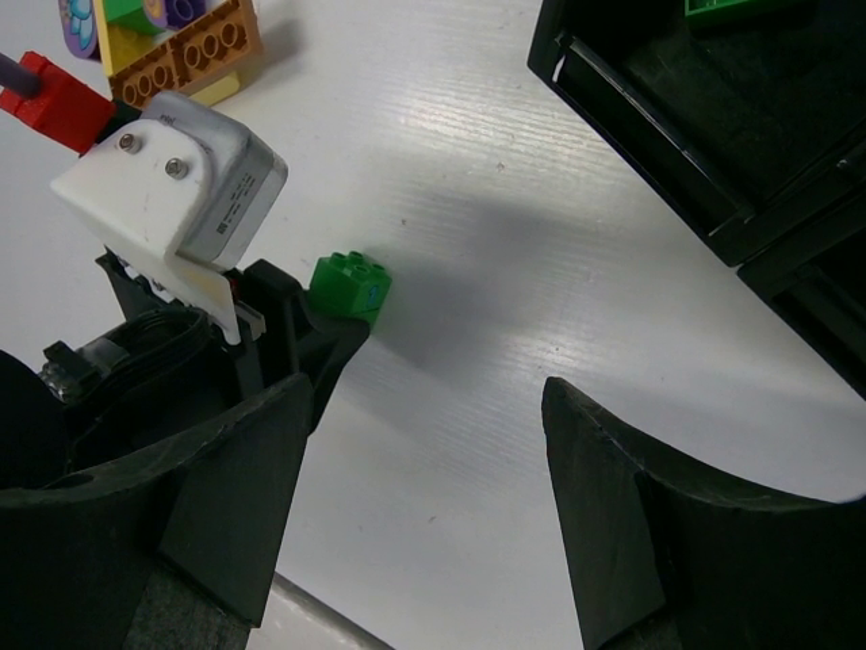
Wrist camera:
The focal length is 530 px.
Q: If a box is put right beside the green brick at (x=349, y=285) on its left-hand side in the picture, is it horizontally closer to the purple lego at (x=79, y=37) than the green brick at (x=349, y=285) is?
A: yes
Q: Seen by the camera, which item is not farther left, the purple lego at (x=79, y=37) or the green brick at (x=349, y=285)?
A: the green brick
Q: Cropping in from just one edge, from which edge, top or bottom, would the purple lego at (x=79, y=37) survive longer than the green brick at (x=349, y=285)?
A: bottom
